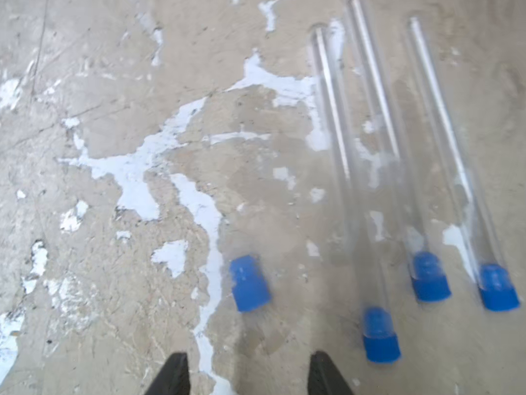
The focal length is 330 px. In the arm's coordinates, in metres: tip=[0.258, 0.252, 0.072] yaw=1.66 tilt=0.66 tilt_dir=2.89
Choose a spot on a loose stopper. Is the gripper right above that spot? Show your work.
Loose stopper: at (249, 283)
Going straight down, the gripper lands at: (216, 320)
Offset right in the picture: about 0.015 m
Offset up in the picture: about 0.017 m
Picture right, in the arm's axes = (cos(yaw), sin(yaw)) = (cos(1.66), sin(1.66)) = (-0.089, 0.996)
Picture up, in the arm's axes = (-sin(yaw), cos(yaw)) = (-0.996, -0.089)
Move = offset right * picture right + offset up * picture up = 0.015 * (-0.089, 0.996) + 0.017 * (-0.996, -0.089) = (-0.018, 0.013) m
Goal = tip + move = (0.258, 0.252) + (-0.018, 0.013) = (0.240, 0.265) m
Distance to move = sqrt((-0.018)^2 + 0.013^2) = 0.022 m
Lined up (within 0.02 m)? 0.022 >= 0.02, so no
